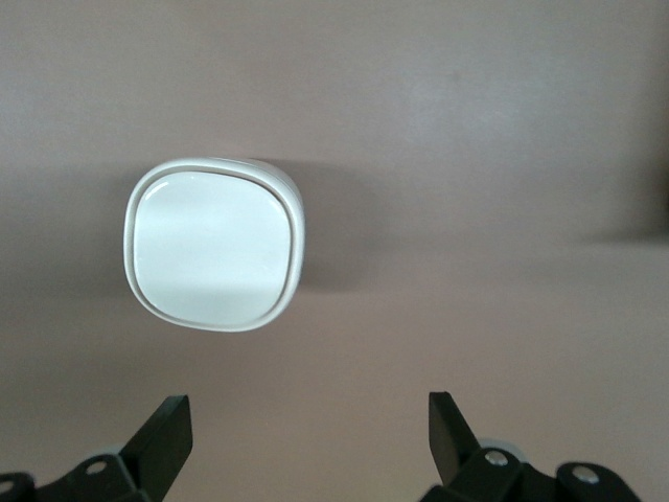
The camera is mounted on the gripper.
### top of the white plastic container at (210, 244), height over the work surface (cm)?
13.9 cm

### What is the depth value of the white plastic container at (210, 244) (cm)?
29.5 cm

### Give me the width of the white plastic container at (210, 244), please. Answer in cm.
13.1 cm

